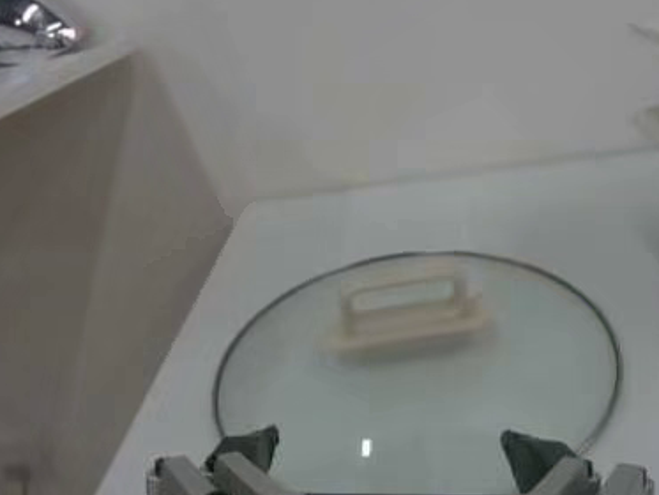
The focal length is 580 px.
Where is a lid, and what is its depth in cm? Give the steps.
Pixel: (417, 352)
Edges: (219, 373), (621, 373)
Span in pixels = 621 - 219 = 402 px
Real span: about 27.5 cm
Depth = focal length * real span / span in pixels = 580 * 27.5 / 402 = 39.7 cm
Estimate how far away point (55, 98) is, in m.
0.639
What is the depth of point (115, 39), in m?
0.599
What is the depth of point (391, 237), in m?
0.567
